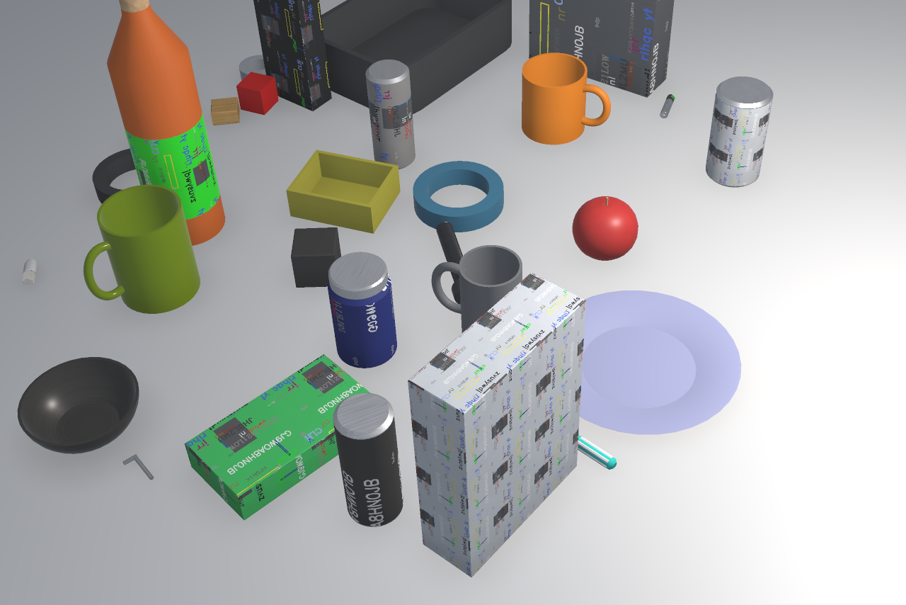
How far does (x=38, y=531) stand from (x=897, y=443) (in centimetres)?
82.7

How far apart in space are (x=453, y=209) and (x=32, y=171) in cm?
56.4

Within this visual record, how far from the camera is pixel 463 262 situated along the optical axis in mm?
1213

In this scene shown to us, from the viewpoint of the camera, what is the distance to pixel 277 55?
61.84 inches

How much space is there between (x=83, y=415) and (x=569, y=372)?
0.515m

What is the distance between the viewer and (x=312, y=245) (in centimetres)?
131.2

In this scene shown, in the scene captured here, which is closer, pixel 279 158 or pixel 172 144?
pixel 172 144

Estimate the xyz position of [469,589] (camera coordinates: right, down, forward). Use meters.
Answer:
(0.015, 0.254, 1.035)

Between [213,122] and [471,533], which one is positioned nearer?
[471,533]

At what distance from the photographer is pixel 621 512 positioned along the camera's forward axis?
1.090 meters

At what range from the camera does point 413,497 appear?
3.646 ft

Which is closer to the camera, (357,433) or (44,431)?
(357,433)

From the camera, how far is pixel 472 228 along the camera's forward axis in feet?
4.573

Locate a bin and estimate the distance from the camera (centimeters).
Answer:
[410,38], 171.8 centimeters

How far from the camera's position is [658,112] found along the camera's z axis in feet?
5.120

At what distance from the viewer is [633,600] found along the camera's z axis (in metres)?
1.021

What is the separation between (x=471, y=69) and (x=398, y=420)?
2.109 feet

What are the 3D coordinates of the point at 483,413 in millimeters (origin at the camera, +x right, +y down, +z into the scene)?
(24, 87, 918)
